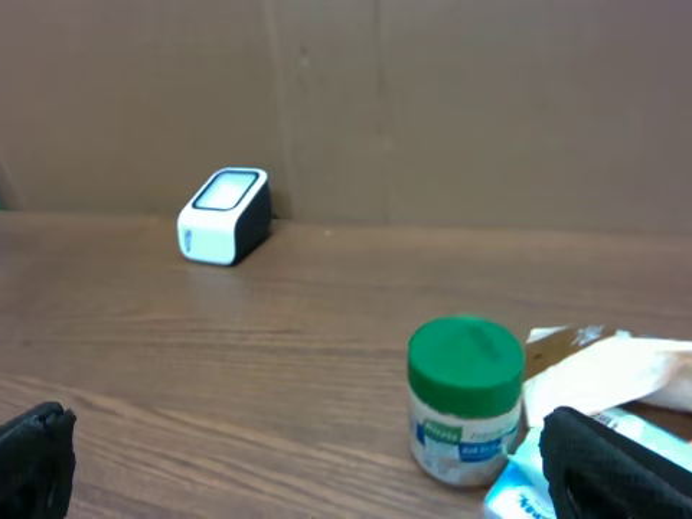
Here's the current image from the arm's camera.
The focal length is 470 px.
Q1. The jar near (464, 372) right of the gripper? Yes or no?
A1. Yes

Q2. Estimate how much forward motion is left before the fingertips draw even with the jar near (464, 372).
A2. 13.3 centimetres

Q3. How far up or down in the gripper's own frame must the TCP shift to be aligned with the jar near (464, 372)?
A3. 9.0 centimetres down

